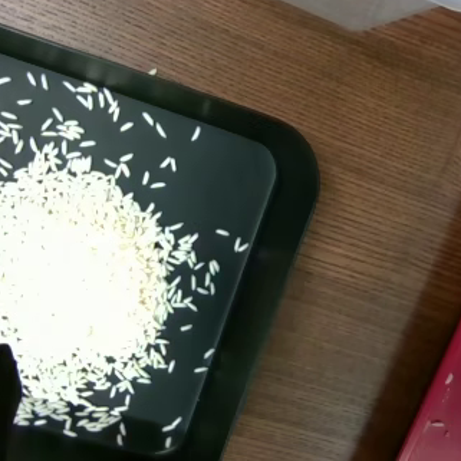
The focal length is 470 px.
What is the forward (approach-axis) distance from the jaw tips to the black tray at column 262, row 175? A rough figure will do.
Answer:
About 13 cm
